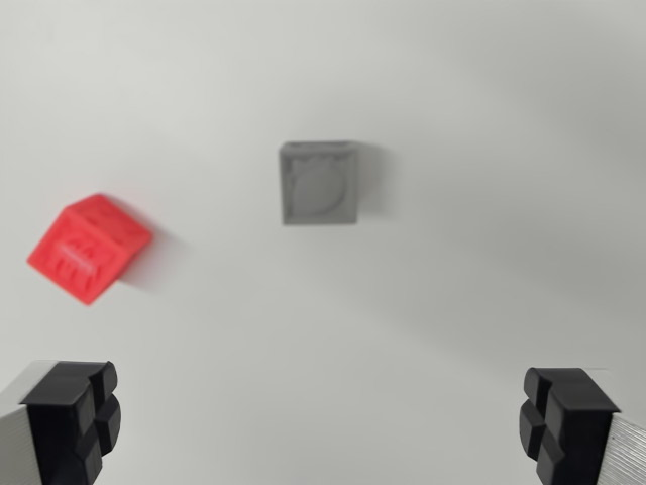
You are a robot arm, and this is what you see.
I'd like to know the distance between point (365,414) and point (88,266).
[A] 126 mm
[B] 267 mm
[B] 267 mm
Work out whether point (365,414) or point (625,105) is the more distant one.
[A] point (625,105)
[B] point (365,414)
[B] point (365,414)
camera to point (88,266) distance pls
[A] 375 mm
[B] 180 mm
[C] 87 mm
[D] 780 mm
[A] 375 mm
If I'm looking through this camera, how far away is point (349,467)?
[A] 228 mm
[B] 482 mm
[B] 482 mm
